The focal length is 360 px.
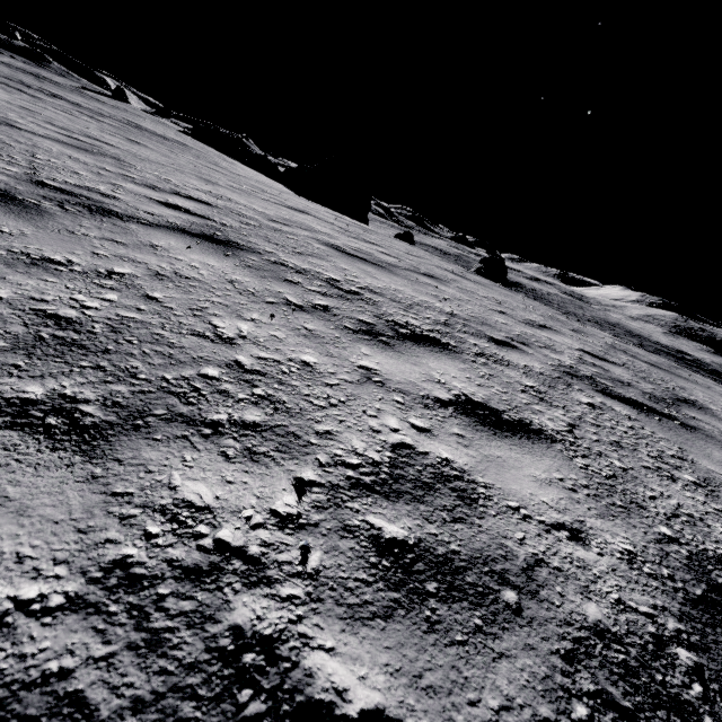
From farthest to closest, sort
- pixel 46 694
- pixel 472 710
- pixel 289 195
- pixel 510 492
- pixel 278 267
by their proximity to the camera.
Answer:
pixel 289 195, pixel 278 267, pixel 510 492, pixel 472 710, pixel 46 694

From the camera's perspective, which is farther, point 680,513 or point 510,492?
point 680,513

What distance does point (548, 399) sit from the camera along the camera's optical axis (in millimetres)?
2686

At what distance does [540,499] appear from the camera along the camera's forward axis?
1507 mm

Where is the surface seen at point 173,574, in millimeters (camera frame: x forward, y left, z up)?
(771, 401, -457)

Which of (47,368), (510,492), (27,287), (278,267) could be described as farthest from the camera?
(278,267)

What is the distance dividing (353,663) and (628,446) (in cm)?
245

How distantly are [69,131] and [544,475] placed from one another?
957 cm

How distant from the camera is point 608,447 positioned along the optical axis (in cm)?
227

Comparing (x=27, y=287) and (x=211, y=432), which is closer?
(x=211, y=432)

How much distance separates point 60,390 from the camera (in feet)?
3.66

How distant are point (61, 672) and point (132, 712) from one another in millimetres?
134

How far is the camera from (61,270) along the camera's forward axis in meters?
1.83

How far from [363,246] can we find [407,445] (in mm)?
6173

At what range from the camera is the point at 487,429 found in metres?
1.91

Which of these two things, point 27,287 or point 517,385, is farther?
point 517,385

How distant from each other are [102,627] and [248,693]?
0.29 m

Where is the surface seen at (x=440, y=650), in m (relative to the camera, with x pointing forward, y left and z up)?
(0.83, -0.18, -0.66)

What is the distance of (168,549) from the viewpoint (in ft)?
2.67

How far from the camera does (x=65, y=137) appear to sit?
605cm

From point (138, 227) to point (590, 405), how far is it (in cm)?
397

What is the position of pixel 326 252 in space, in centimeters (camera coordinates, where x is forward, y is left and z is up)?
(505, 48, 152)

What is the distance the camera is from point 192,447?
1103 mm
